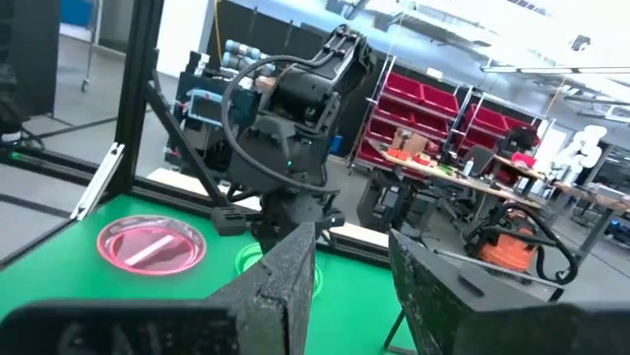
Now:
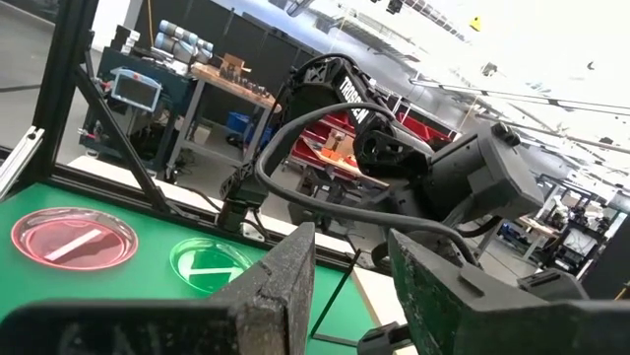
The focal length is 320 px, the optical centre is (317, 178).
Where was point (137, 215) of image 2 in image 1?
[208, 222]
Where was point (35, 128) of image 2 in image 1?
[117, 144]
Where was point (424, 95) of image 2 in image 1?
[499, 82]
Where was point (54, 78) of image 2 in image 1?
[129, 95]
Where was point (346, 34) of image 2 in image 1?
[406, 29]
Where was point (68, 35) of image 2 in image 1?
[137, 55]
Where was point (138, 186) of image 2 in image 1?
[206, 194]
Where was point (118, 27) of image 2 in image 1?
[191, 52]
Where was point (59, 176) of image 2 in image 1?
[140, 187]
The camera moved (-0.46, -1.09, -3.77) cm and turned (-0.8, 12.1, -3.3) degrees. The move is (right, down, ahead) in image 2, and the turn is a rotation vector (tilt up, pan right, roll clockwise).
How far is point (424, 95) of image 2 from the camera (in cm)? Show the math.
Same point in image 1: (499, 82)
Lens distortion: small
Without the rotation = (499, 82) rotated by (0.8, -12.1, 3.3) degrees = (423, 94)
Shift in x = 423 - 424 = -1 px, too small to triangulate
Depth by eye: about 498.3 cm
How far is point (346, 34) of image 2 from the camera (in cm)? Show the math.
Same point in image 1: (406, 29)
Lens distortion: small
Without the rotation = (406, 29) rotated by (0.8, -12.1, 3.3) degrees = (345, 33)
Shift in x = 345 - 346 = -1 px, too small to triangulate
Depth by eye: about 457.1 cm
